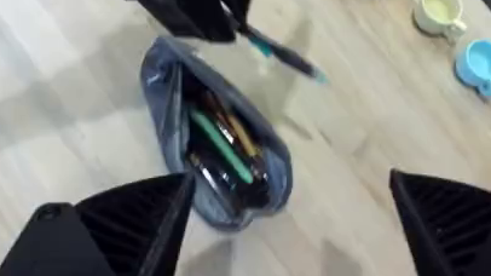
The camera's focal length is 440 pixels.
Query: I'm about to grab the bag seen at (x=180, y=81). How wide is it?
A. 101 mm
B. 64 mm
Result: A. 101 mm
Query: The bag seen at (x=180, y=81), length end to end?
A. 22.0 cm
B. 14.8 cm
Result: A. 22.0 cm
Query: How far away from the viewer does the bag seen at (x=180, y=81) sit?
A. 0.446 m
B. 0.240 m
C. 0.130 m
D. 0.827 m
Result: A. 0.446 m
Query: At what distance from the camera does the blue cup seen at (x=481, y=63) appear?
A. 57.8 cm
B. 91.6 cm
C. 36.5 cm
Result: A. 57.8 cm
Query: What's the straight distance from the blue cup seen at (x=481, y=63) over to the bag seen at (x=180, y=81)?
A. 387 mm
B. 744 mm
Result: A. 387 mm
